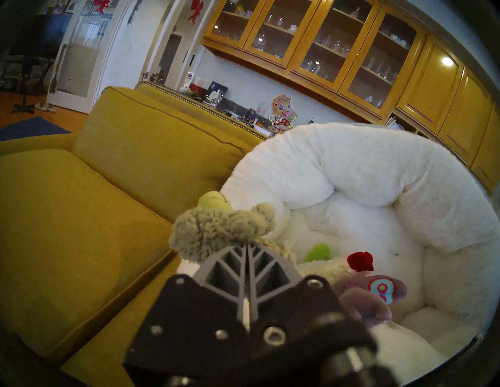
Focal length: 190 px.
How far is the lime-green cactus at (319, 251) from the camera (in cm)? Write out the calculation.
Physical span ≈ 4.3 cm
Opposite edges: (307, 253), (330, 251)
Apparent span = √((330 - 307)² + (253 - 251)²) = 23 px
Distance = focal length × physical span / apparent span = 190 × 4.3 / 23 = 35.5 cm
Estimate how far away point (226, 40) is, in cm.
150.8
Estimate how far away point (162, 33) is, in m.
1.238
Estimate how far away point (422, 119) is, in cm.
121.0
